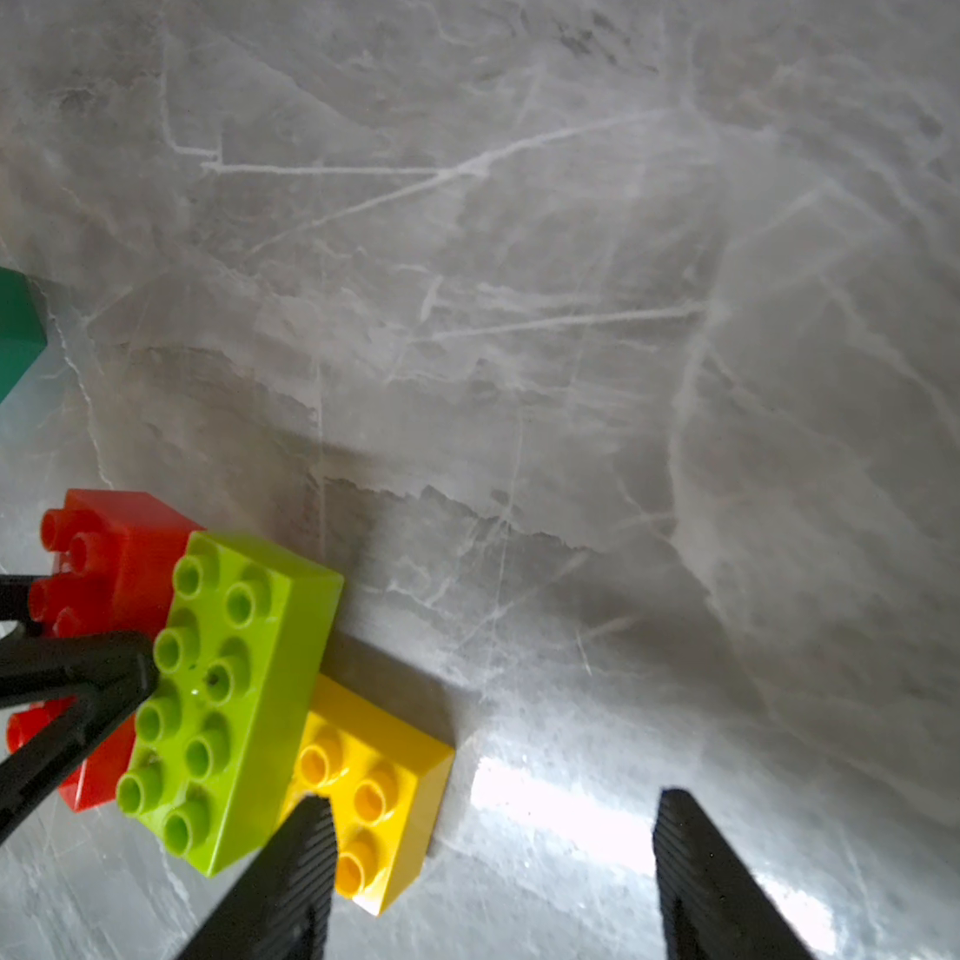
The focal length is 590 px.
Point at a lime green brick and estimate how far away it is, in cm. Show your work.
Position in the image: (236, 652)
Opposite edges: (159, 687), (304, 726)
Size in the image = √((304 - 159)² + (726 - 687)²) = 150 px
Real size ≈ 3.4 cm
Distance from the camera = focal length × real size / size in the image = 590 × 3.4 / 150 = 13.4 cm
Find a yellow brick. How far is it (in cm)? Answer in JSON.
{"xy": [370, 761], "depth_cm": 13.6}
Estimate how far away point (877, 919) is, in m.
0.109
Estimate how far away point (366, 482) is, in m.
0.156
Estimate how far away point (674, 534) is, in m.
0.123
